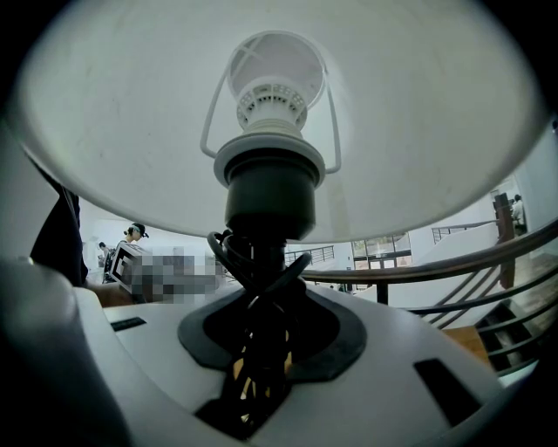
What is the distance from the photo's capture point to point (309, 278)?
2.959ft

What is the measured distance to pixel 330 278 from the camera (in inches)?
30.32

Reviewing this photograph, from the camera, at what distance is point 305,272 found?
3.069ft
